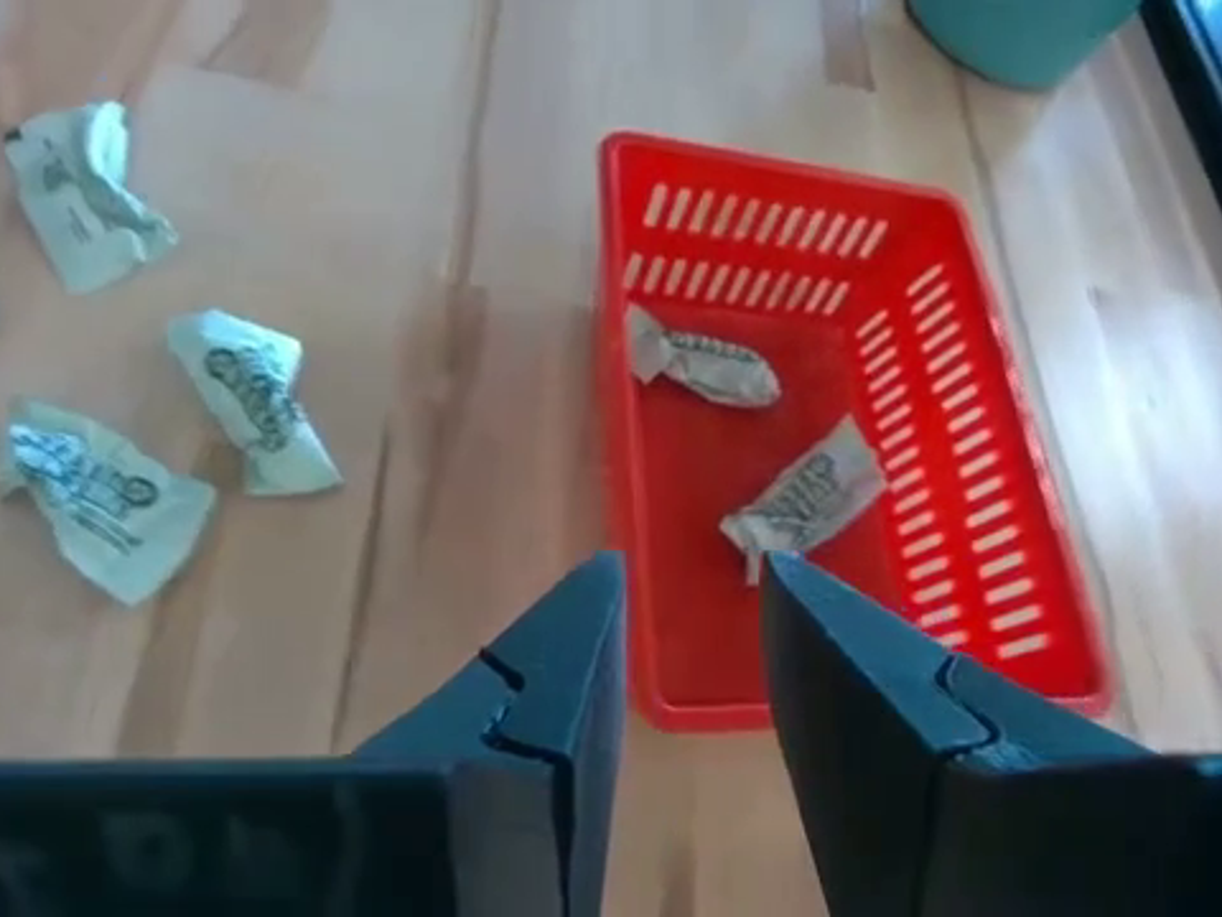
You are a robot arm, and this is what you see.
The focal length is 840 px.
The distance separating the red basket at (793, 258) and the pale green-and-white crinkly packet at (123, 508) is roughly 193mm.
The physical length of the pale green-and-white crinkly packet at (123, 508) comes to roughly 46mm.
